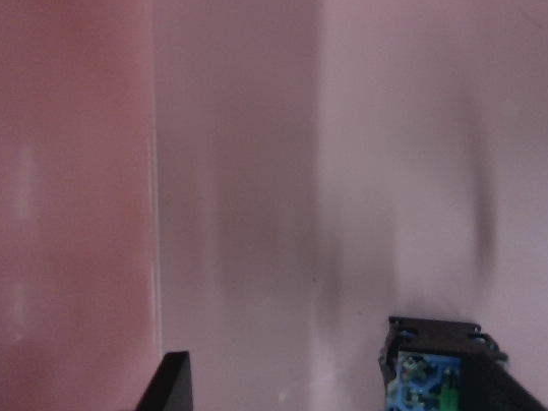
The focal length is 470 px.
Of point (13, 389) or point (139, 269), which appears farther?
point (139, 269)

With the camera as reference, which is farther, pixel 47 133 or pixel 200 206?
pixel 200 206

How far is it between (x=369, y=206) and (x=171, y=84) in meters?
0.082

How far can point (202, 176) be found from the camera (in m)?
0.171

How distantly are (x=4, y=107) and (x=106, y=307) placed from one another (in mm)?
72

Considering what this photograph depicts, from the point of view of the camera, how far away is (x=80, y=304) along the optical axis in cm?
14.9

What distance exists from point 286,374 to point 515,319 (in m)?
0.085

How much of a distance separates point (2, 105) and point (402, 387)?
0.433 feet

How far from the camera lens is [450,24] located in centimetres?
15.4

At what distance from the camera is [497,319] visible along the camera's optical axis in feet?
0.547

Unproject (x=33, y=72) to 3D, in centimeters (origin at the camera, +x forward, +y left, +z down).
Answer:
(12.7, 6.5, -3.6)

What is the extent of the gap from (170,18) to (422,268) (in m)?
0.125

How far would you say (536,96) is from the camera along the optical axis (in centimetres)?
15.4

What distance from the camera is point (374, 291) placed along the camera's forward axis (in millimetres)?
170

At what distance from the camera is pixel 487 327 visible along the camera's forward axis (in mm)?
168

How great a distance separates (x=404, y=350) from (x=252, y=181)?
0.247ft

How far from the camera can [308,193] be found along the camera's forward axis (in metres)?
0.168

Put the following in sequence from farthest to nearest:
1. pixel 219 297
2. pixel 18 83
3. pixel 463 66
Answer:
pixel 219 297 → pixel 463 66 → pixel 18 83

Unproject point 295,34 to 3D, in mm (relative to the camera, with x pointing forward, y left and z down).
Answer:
(160, -7, -59)

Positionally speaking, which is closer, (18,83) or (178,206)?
(18,83)

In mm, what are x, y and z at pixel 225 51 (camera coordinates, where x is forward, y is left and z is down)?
(164, 17, -54)

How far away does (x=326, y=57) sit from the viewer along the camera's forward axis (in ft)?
0.526

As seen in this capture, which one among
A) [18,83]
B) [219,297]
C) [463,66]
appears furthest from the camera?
[219,297]
